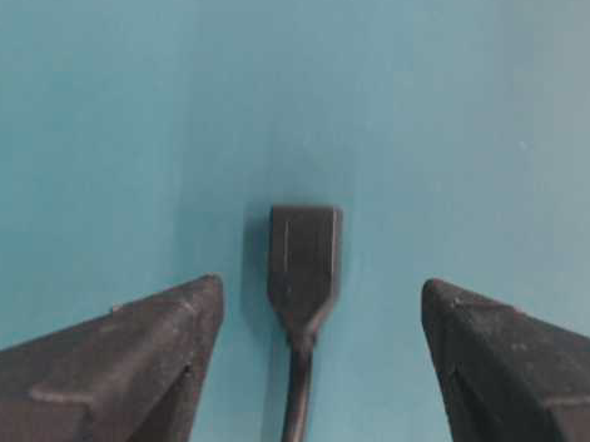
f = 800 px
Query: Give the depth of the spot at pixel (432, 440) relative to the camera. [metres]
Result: Approx. 0.208 m.
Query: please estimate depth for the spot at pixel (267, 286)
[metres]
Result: Approx. 0.204 m.
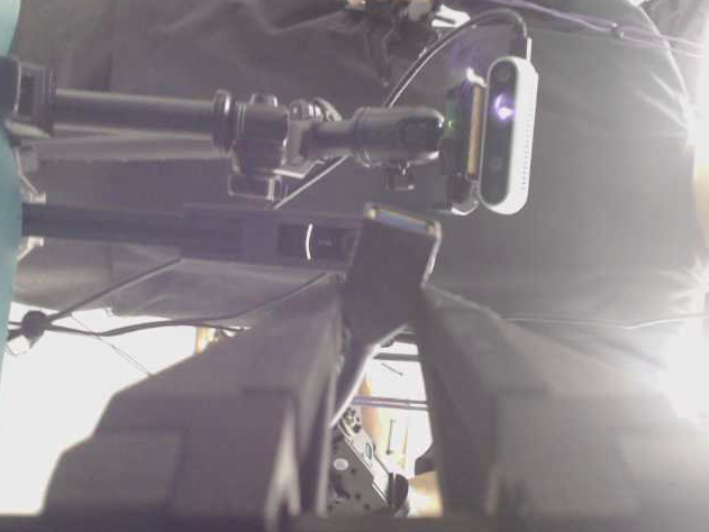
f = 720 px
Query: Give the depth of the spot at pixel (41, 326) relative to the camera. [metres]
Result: Approx. 0.491 m.
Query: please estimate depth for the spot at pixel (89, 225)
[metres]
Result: Approx. 0.435 m.
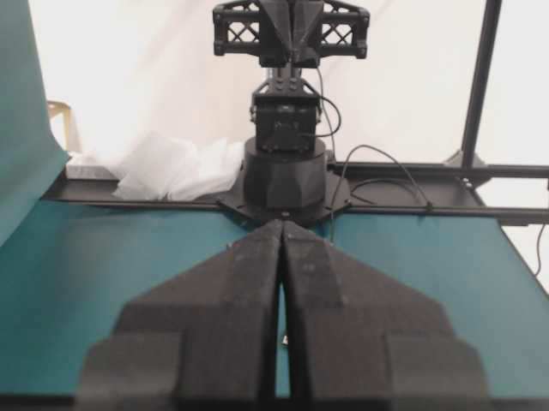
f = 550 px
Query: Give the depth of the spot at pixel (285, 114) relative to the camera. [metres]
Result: Approx. 0.787 m.
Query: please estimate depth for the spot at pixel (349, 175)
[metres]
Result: Approx. 0.962 m.
